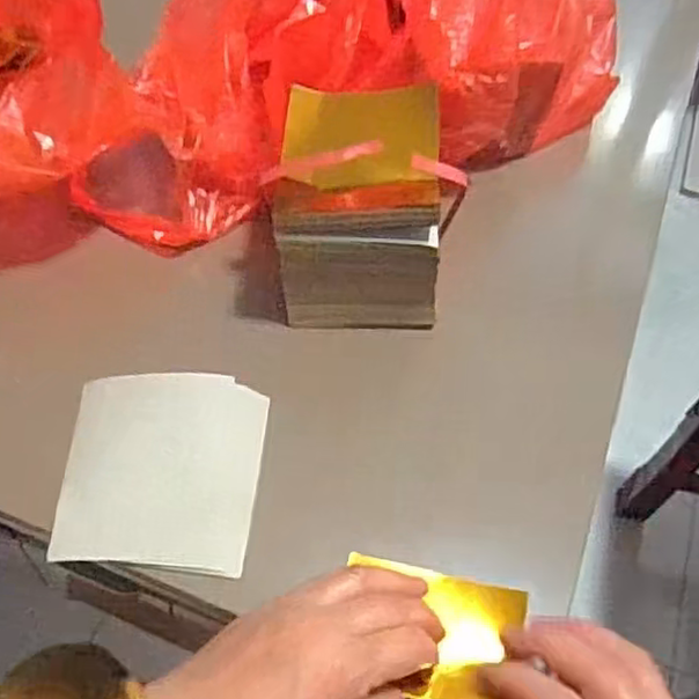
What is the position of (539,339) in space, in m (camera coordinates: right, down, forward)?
(0.408, -0.018, 1.712)

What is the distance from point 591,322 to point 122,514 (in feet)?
4.945

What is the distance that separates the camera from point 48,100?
482 millimetres

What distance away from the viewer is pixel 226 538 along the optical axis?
1.291ft

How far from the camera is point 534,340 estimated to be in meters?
1.704

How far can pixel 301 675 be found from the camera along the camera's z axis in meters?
0.297

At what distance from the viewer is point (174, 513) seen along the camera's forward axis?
15.87 inches

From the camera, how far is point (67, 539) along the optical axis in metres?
0.382

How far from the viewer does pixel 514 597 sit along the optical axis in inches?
15.09

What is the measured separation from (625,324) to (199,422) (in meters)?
1.465

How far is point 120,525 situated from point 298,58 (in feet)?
0.999

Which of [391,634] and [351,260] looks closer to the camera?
[391,634]

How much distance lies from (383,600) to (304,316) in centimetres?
19.6

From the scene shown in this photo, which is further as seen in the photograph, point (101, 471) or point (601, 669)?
point (101, 471)

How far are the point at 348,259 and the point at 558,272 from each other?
1.332 metres

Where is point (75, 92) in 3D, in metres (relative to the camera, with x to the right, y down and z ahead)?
(-0.171, -0.159, 0.482)

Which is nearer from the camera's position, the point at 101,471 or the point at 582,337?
the point at 101,471

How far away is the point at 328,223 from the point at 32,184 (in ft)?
0.577

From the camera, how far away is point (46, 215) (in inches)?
20.83

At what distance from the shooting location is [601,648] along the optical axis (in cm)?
32.0

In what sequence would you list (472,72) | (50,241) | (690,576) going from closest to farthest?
(472,72)
(50,241)
(690,576)

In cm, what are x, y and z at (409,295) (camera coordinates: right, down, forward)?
(3.4, -3.1, 46.7)

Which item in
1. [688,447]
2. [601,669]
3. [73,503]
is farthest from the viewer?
[688,447]
